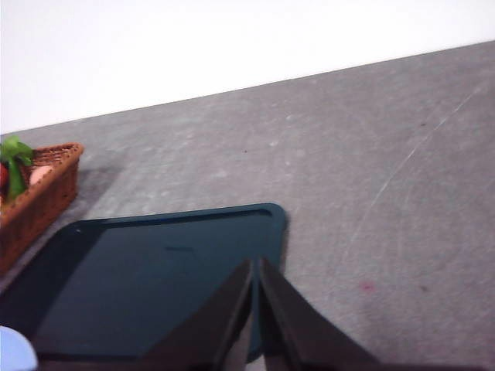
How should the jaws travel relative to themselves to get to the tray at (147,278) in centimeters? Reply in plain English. You'd move 9.5 cm to the left, 11.8 cm down and 15.4 cm forward.
